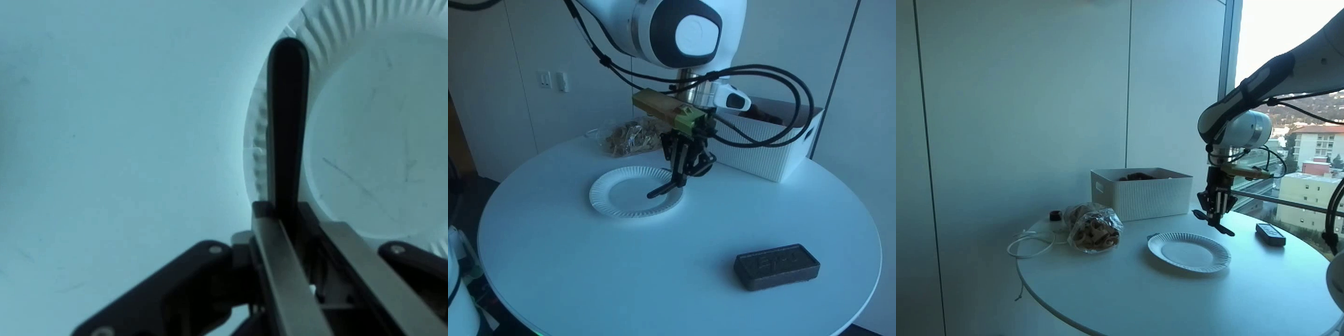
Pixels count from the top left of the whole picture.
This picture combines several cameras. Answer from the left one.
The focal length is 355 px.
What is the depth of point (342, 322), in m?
0.09
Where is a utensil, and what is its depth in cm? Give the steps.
Location: (289, 116)
Edge pixels: (286, 225), (289, 37)
Size in pixels = sqrt((289 - 286)^2 + (225 - 37)^2) = 188 px
Real size: about 7.3 cm
Distance = focal length * real size / size in pixels = 355 * 7.3 / 188 = 13.8 cm
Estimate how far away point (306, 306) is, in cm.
8.5
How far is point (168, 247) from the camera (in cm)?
23.7
